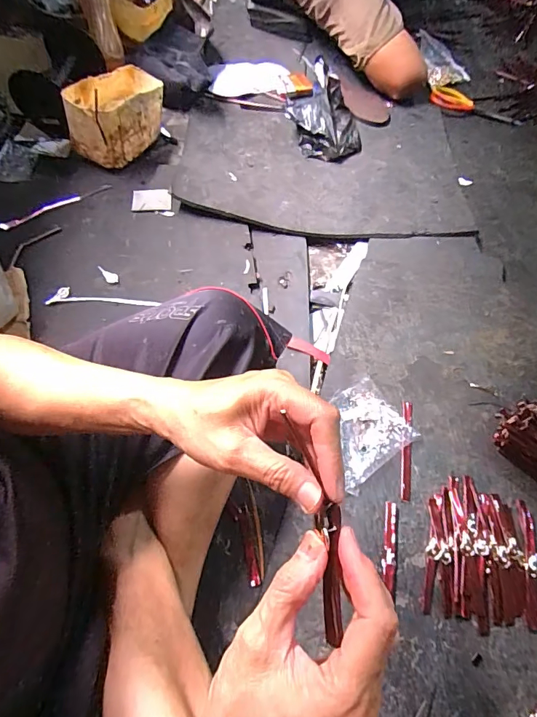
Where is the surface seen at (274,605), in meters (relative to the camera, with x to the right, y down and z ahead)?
(0.004, 0.133, 0.230)

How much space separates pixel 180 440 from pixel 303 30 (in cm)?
121.0

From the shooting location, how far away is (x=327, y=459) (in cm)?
24.5

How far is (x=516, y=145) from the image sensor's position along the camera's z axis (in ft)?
3.17

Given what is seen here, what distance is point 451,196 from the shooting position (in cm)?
83.6

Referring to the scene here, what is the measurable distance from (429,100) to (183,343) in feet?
3.32

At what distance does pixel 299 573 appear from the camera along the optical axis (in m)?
0.24

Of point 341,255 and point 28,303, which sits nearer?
point 28,303

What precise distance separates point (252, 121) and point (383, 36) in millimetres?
370

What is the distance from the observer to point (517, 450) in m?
0.59

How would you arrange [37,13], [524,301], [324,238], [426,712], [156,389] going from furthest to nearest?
[37,13] > [324,238] > [524,301] > [426,712] > [156,389]

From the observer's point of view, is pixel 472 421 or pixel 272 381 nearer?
pixel 272 381

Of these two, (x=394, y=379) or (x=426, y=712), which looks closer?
(x=426, y=712)

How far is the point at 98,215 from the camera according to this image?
76.0cm

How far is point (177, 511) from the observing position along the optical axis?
45.7 cm

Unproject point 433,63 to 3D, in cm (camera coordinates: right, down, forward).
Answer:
(44.6, -79.7, 110.8)

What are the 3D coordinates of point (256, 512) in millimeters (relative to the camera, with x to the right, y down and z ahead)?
(-15, 205, 569)

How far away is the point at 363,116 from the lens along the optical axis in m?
0.99

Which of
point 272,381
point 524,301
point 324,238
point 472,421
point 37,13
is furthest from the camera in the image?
point 37,13

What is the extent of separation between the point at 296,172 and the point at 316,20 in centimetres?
47.9

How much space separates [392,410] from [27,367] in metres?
0.48

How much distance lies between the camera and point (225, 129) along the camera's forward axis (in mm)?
925

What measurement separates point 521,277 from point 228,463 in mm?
716
